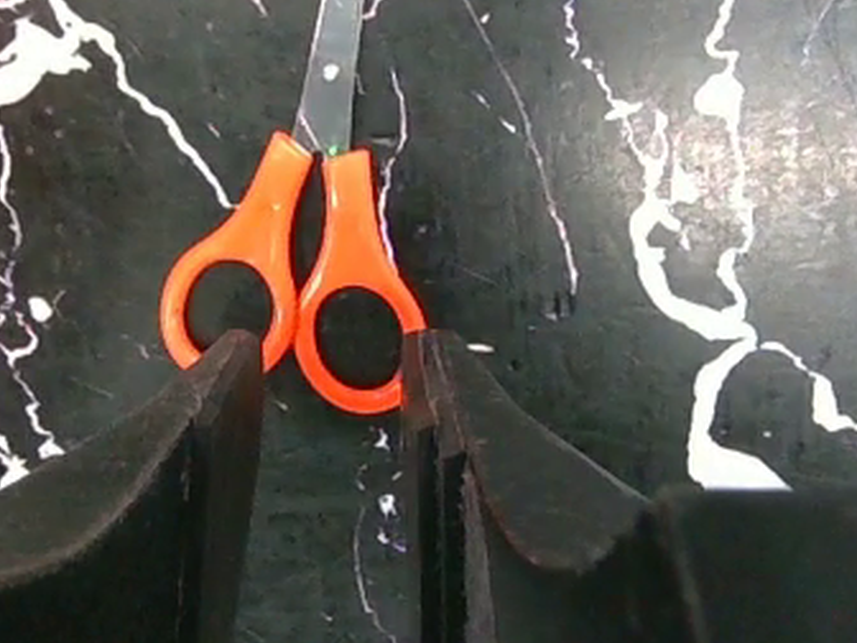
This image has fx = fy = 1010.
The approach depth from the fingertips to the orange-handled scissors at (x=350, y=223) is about 27 millimeters.
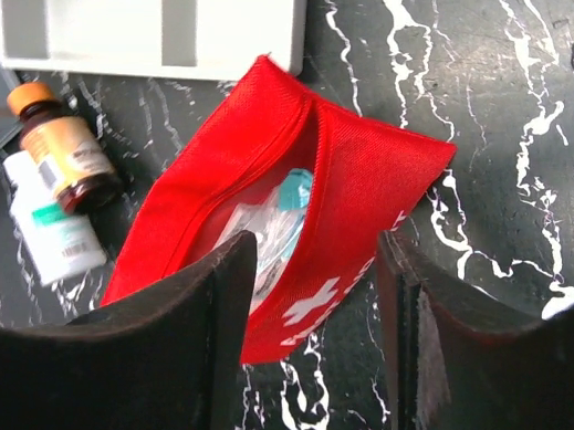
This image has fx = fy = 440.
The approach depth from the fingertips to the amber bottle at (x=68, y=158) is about 127 millimeters.
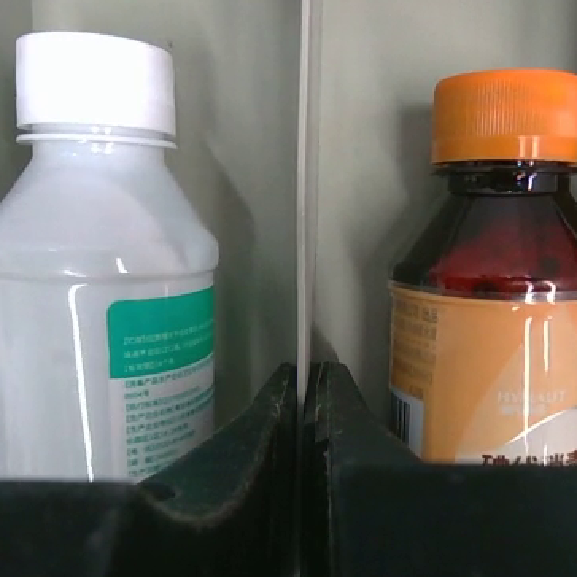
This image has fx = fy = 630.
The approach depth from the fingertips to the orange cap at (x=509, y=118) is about 11 millimeters.
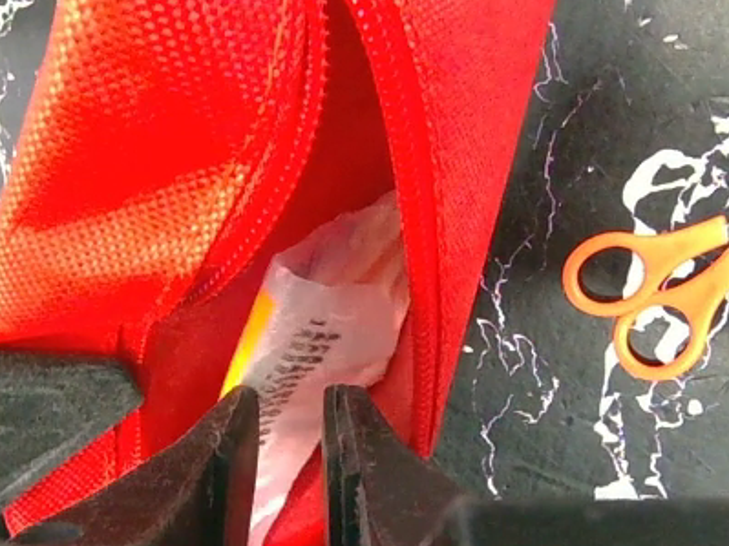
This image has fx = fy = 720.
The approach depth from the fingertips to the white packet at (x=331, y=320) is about 6 millimeters.
